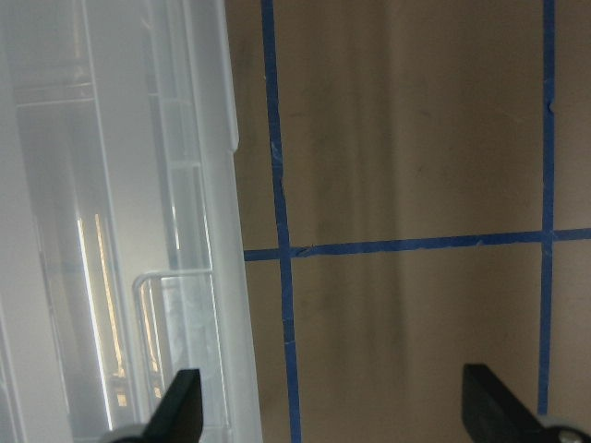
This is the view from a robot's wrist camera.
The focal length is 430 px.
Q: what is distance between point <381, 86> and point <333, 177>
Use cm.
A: 8.7 centimetres
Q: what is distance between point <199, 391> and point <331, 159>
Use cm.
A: 26.3 centimetres
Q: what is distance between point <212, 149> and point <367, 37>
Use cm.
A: 21.7 centimetres
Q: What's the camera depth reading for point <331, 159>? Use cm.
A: 37.3 centimetres
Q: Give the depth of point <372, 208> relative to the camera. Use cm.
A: 38.0 centimetres
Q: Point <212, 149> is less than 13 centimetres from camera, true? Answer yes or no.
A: no
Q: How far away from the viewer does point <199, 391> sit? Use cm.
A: 14.3 centimetres
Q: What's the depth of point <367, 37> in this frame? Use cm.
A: 36.0 centimetres
